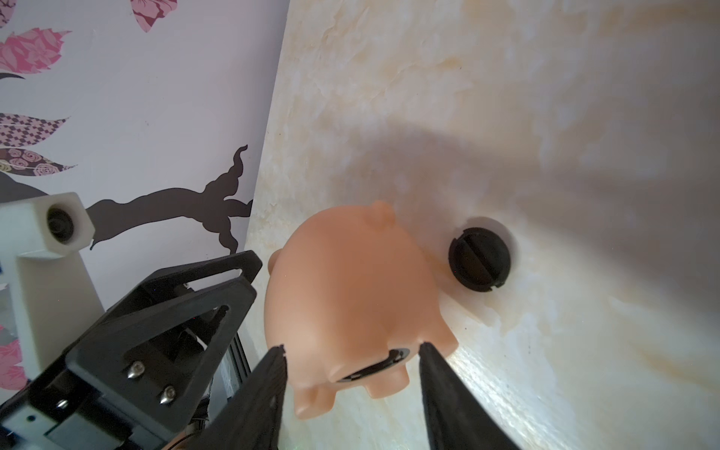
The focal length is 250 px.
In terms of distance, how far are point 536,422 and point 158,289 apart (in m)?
0.247

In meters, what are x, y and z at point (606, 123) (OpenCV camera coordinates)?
(0.118, -0.040, 0.116)

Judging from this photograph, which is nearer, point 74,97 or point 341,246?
point 341,246

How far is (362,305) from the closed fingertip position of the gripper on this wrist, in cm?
2.6

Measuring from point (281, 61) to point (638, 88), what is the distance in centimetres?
40.0

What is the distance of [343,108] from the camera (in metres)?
0.265

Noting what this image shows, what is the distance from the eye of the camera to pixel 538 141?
13.5 centimetres

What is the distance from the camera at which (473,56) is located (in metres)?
0.164

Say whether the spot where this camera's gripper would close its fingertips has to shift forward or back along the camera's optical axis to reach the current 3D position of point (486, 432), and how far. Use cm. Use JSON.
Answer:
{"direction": "back", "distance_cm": 3.7}

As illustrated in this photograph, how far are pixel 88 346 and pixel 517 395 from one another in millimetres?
217

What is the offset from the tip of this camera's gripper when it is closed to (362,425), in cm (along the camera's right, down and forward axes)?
(1.0, 12.3, 13.0)

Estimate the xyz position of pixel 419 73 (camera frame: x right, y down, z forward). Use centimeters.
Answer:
(5.3, -10.3, 19.4)

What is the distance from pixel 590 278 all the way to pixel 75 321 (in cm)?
27.8

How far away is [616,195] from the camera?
0.112 metres

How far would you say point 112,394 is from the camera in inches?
4.71

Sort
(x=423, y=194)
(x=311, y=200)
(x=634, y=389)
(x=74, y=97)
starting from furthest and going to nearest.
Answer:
(x=74, y=97) → (x=311, y=200) → (x=423, y=194) → (x=634, y=389)

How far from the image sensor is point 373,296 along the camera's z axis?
0.121 meters

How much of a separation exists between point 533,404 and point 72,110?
0.548m

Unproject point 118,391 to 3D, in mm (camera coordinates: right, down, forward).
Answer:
(-111, 78, 120)

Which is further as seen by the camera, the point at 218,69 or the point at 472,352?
the point at 218,69

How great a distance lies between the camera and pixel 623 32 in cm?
11.3

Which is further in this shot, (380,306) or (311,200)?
(311,200)

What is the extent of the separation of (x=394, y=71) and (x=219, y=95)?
0.333m

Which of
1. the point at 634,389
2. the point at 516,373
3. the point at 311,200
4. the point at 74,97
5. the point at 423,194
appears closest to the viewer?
the point at 634,389

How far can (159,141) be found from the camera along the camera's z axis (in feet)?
1.296

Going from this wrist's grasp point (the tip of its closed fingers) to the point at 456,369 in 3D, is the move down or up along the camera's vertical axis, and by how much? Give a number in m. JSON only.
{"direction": "down", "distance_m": 0.042}

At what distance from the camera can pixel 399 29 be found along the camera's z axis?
0.692ft
